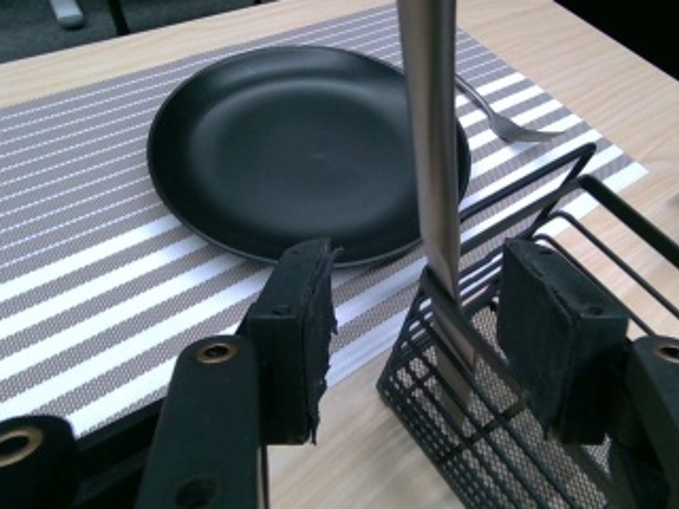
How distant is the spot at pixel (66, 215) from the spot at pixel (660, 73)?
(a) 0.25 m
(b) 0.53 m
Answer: b
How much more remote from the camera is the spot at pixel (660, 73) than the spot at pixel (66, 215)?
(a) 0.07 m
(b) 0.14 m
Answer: b
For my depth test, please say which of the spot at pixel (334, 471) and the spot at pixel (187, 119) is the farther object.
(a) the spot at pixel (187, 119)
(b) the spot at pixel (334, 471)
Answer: a
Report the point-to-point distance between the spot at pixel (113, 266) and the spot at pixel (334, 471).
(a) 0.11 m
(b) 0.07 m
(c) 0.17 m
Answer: c
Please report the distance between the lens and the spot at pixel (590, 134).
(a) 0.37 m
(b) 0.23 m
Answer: a
